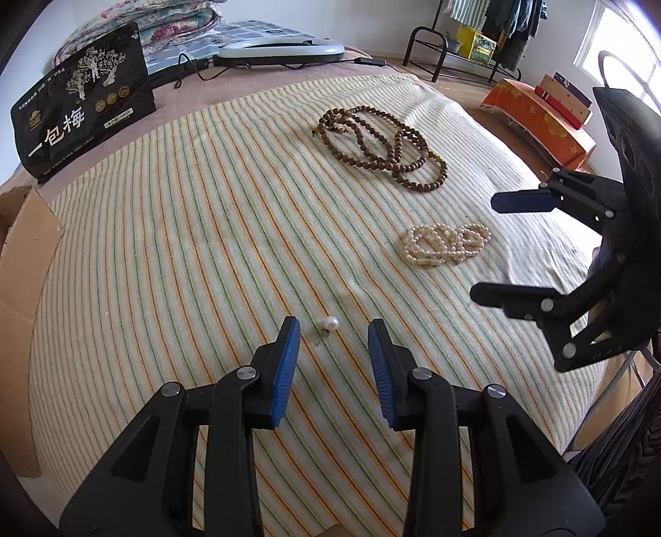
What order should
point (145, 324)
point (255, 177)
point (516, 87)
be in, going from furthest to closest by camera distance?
point (516, 87)
point (255, 177)
point (145, 324)

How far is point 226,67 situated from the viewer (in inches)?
13.02

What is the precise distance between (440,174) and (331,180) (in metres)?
0.108

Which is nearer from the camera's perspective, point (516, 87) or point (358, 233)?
point (358, 233)

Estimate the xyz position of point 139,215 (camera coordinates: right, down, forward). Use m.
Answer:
(-0.151, -0.035, 0.156)

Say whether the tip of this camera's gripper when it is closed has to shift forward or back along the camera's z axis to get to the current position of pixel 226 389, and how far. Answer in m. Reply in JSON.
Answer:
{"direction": "back", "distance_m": 0.066}

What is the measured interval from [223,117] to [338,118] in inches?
4.96

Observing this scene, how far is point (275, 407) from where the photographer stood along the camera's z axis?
0.214 feet

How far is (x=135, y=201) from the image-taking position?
162 mm

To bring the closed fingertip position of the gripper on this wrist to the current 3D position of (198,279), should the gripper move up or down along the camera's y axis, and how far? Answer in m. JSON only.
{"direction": "up", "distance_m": 0.023}

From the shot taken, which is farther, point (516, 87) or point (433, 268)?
point (516, 87)

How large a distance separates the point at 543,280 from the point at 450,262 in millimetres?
113

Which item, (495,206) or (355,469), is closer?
(355,469)

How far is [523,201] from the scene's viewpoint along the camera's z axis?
0.488ft

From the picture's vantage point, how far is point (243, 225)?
162 millimetres

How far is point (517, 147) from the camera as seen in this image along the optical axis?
103.2cm

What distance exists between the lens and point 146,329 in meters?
0.118

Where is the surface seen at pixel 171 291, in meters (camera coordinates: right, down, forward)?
(-0.097, 0.019, 0.133)

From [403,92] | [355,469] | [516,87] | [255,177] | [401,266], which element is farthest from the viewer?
[516,87]

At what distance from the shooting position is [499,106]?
1077 millimetres

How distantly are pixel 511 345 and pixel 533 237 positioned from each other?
0.128 meters

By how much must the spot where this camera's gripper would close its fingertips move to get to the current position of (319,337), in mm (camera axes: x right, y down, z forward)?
(-6, 7, 3)

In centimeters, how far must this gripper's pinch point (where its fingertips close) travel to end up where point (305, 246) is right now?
5.5

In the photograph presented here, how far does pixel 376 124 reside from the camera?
0.807 feet

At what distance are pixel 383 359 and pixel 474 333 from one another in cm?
9.9

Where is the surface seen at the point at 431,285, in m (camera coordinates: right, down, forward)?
(0.066, 0.016, 0.159)

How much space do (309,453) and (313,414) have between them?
22 mm
